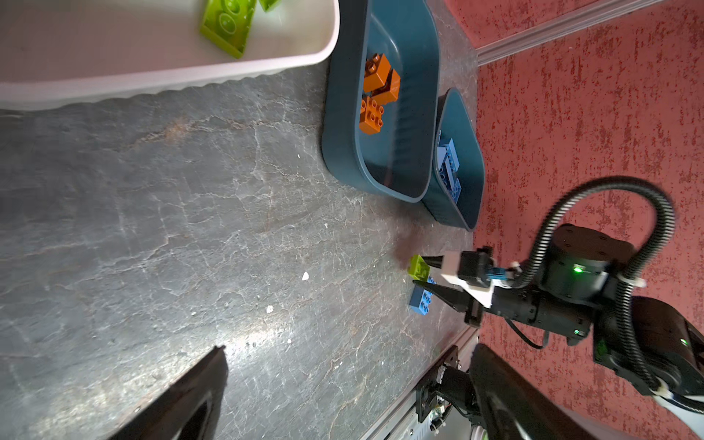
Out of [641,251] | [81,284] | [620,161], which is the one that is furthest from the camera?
[620,161]

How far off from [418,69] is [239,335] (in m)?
0.395

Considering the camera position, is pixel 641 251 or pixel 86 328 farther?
pixel 641 251

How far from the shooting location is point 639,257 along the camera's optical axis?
0.773ft

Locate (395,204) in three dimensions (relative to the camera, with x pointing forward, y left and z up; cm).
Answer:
(40.3, -7.4, 2.1)

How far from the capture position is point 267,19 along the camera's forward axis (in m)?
0.227

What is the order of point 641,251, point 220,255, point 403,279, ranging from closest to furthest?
point 220,255
point 641,251
point 403,279

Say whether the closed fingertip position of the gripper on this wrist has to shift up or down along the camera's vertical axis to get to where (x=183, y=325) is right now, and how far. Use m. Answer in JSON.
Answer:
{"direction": "down", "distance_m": 0.025}

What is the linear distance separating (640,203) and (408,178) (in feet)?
1.975

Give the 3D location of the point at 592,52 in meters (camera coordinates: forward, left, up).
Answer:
(0.594, -0.585, 0.373)

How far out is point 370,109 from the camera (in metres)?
0.309

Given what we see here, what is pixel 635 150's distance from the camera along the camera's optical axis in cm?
55.5

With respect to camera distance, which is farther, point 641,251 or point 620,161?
point 620,161

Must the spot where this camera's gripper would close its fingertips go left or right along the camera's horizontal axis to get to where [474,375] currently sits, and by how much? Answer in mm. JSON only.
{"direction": "right", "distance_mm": 48}

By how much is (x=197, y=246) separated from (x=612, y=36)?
0.917 meters

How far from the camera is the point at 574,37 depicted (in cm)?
61.3

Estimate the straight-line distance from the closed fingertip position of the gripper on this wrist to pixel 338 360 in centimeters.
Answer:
25.2

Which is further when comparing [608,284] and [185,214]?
[608,284]

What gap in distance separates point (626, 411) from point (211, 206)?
95.1 centimetres

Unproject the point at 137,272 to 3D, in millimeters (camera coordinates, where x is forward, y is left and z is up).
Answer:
(167, 143, -34)

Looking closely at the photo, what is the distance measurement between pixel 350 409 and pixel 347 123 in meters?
0.341

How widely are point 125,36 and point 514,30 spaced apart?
844 millimetres

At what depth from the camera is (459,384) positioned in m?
0.482

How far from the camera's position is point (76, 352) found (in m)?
0.148

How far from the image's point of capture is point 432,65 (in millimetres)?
358

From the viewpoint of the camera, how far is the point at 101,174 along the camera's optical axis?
15.3 centimetres

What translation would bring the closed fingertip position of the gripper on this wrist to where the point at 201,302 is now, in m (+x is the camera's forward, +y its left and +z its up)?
(0.103, 0.117, -0.011)
